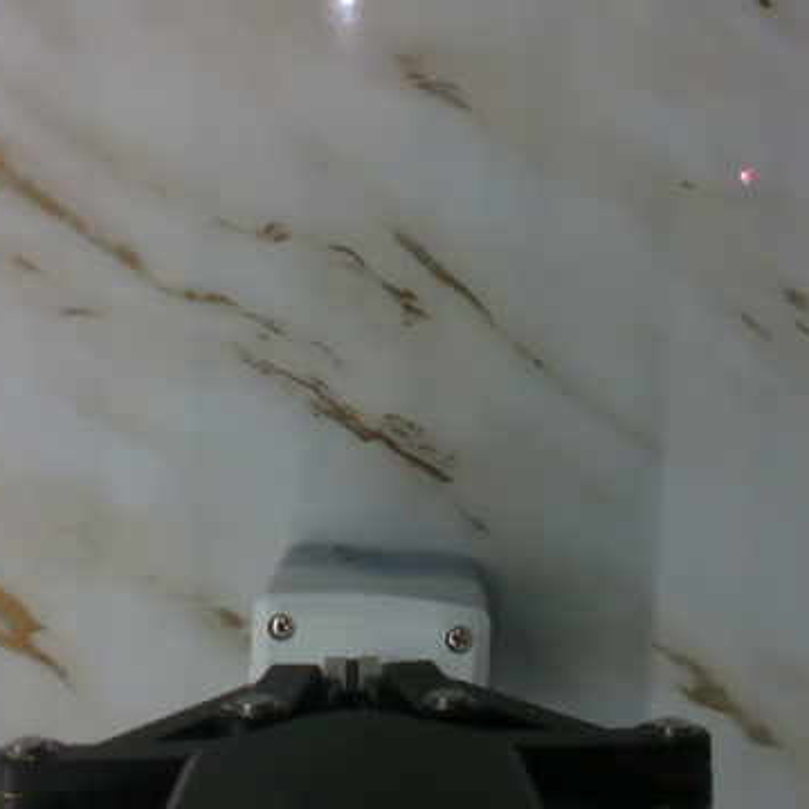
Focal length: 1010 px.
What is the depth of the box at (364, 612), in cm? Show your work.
Actual span: about 6.6 cm
Endpoints: (254, 609), (490, 616)
Apparent span = sqrt((490 - 254)^2 + (616 - 609)^2) = 236 px
Depth = focal length * actual span / apparent span = 1010 * 6.6 / 236 = 28.2 cm
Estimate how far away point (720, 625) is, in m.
0.354
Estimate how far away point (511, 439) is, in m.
0.355
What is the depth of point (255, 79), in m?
0.352
